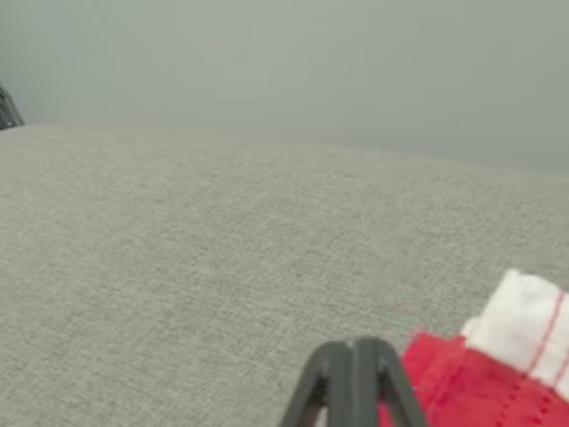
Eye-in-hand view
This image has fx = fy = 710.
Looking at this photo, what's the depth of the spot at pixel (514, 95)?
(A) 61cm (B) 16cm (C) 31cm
(A)
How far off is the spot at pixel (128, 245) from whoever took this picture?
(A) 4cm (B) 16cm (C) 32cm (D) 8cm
(C)
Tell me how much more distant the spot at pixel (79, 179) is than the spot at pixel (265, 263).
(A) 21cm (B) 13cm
(B)
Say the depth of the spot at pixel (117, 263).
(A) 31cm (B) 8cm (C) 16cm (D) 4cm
(A)
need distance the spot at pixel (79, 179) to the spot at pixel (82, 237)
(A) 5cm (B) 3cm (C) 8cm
(C)
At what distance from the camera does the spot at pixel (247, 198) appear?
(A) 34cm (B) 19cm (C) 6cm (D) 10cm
(A)
